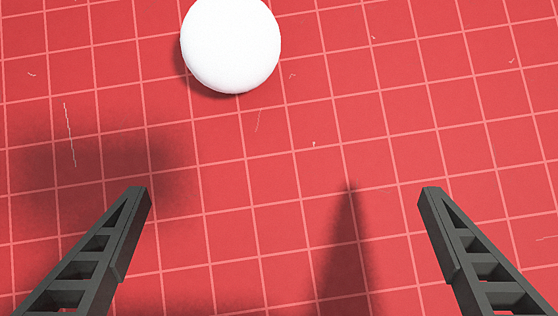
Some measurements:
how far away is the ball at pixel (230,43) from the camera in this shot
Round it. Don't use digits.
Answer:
fourteen centimetres
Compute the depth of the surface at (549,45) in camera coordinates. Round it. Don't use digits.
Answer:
eighteen centimetres
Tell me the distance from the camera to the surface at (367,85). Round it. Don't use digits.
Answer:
eighteen centimetres
